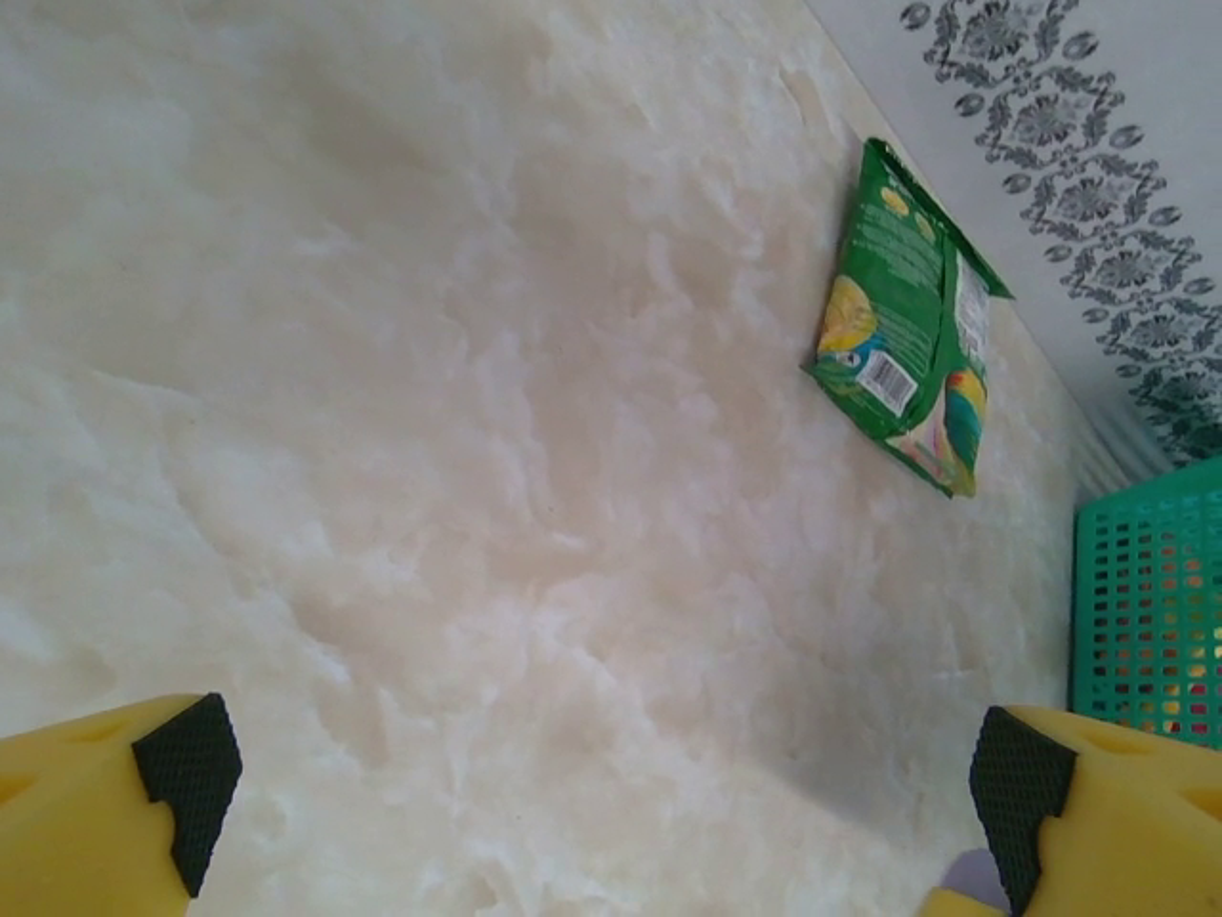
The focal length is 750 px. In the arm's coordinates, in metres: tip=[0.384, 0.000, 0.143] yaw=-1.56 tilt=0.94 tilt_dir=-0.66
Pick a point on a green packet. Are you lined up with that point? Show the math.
Green packet: at (907, 344)
Going straight down, the gripper lands at: (272, 685)
Offset right in the image ≈ 0.265 m
Offset up in the image ≈ 0.150 m
Image right, in the arm's axes = (cos(yaw), sin(yaw)) = (cos(-1.56), sin(-1.56)) = (0.011, -1.000)
Image up, in the arm's axes = (-sin(yaw), cos(yaw)) = (1.000, 0.011)
Move = offset right × image right + offset up × image up = 0.265 × (0.011, -1.000) + 0.150 × (1.000, 0.011) = (0.153, -0.263) m
Target = tip + move = (0.384, 0.000) + (0.153, -0.263) = (0.537, -0.263) m
Distance to move = √(0.153² + (-0.263)²) = 0.304 m
Lined up (within 0.02 m)? 0.304 ≥ 0.02, so no
